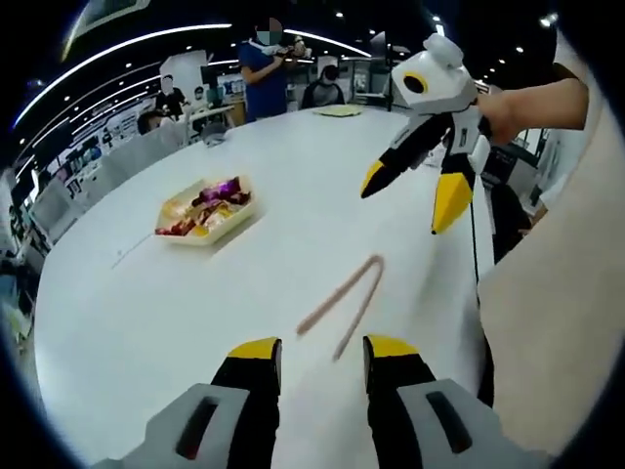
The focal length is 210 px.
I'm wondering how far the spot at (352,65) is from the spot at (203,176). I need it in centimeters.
Approximately 561.2 cm.
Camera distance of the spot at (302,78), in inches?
Approximately 167.9 in.
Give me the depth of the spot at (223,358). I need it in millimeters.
Approximately 175 mm.
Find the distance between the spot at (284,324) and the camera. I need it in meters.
Approximately 0.207 m.
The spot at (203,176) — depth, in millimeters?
Approximately 492 mm.
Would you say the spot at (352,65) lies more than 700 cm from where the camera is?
No.
